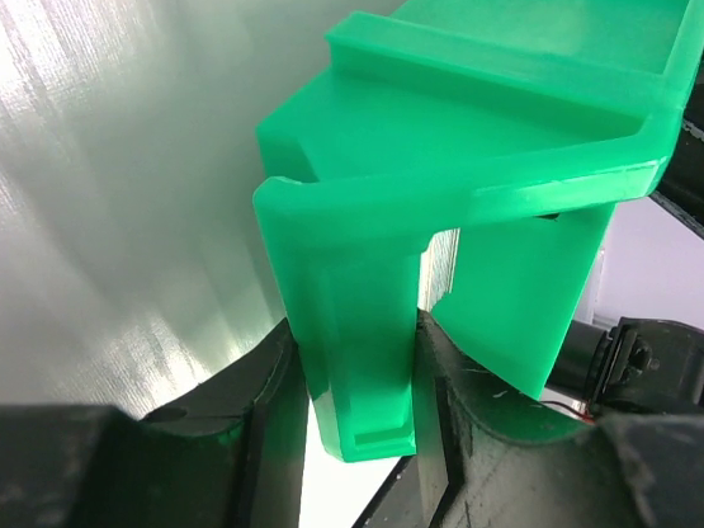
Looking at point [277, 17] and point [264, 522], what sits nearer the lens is point [264, 522].
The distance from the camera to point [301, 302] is 10.1 cm.
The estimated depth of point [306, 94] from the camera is 11.5 cm.
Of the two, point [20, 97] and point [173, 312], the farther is point [173, 312].
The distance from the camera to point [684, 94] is 9.4 cm.
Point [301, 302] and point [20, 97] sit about 6.8 cm from each other.
